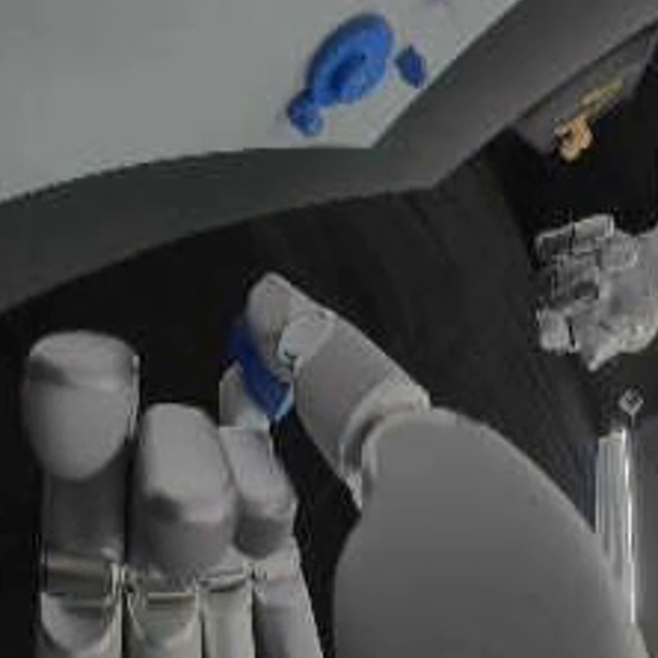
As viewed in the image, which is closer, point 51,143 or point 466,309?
point 51,143

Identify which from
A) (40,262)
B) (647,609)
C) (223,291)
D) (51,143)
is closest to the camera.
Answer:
(51,143)

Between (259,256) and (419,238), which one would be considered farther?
(419,238)

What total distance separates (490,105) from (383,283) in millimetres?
559

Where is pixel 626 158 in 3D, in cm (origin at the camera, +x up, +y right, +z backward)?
(94.6, 175.8, -205.7)

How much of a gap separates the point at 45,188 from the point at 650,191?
9.276ft

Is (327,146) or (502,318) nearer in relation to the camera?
(327,146)

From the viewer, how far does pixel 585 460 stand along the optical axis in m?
2.022

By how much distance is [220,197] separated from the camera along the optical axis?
1.070ft

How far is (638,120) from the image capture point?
76.81 inches

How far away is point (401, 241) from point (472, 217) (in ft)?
2.573

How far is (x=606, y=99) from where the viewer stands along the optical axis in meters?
1.470

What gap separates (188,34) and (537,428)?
1723mm

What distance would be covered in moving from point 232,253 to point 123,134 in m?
0.563

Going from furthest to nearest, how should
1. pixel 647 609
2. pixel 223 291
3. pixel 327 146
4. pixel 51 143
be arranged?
pixel 647 609
pixel 223 291
pixel 327 146
pixel 51 143

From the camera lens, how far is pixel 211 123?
230 millimetres

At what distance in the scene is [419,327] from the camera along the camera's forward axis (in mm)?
1113

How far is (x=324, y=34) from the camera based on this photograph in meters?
0.222

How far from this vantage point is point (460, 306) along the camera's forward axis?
4.490 ft

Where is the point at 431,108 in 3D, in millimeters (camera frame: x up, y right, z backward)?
(207, 113, -444)

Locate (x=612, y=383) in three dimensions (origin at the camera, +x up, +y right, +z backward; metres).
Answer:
(-0.190, 1.978, -2.422)

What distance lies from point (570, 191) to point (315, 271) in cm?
223.9

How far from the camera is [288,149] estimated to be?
1.094 ft
